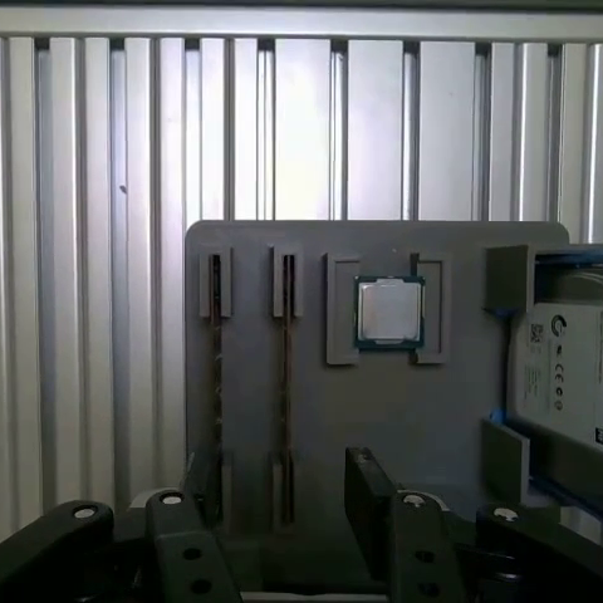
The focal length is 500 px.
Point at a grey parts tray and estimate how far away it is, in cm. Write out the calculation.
Pixel: (413, 405)
Edge pixels: (186, 402), (501, 402)
Span in pixels = 501 - 186 = 315 px
Physical span ≈ 17.1 cm
Distance = focal length · physical span / span in pixels = 500 · 17.1 / 315 = 27.1 cm
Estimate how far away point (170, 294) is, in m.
0.271
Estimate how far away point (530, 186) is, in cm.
27.1
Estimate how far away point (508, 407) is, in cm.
26.1
